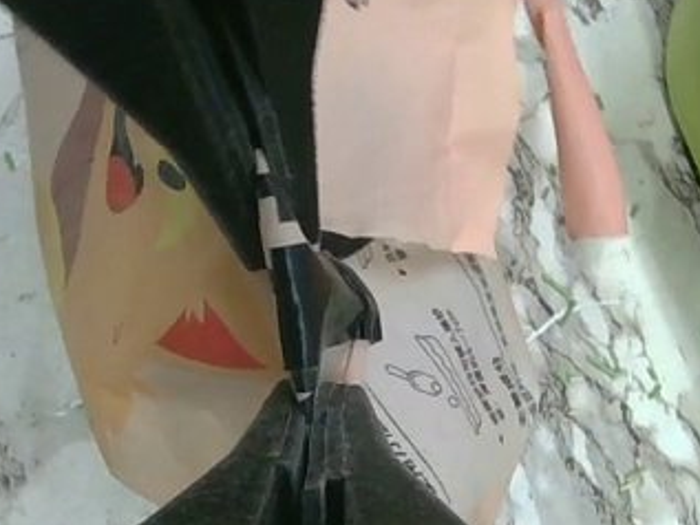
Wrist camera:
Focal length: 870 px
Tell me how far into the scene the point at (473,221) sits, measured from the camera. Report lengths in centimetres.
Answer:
19.8
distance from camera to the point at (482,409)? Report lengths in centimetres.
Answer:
19.2
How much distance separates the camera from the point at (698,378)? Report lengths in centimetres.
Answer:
31.4
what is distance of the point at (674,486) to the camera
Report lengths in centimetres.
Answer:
30.5
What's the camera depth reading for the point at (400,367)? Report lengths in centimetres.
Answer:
17.7
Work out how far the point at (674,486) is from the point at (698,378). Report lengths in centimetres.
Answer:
4.0
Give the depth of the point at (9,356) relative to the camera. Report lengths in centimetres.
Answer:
27.3
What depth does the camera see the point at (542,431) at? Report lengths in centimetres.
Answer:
30.0
